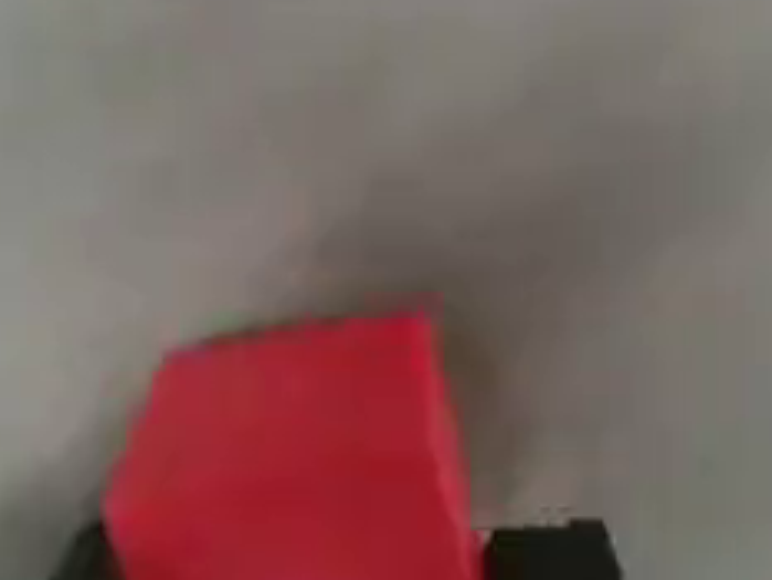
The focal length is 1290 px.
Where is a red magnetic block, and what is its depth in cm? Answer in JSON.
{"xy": [289, 492], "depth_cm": 11.9}
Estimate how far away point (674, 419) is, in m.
0.177
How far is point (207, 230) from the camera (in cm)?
16.4
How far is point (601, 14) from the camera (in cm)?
16.3
